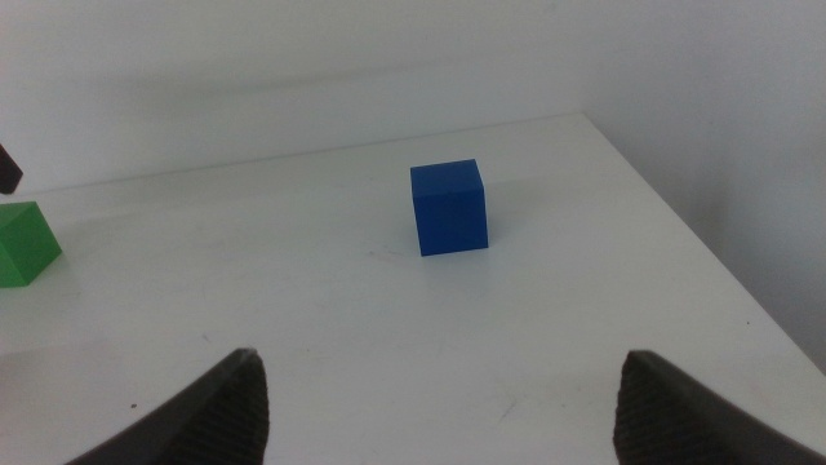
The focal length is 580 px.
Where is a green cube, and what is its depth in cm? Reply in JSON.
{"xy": [30, 249], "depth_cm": 47.4}
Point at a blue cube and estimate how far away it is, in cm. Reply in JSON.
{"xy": [448, 189], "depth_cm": 41.2}
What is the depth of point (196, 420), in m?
0.086
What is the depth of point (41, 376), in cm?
37.0
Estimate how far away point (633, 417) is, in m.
0.110
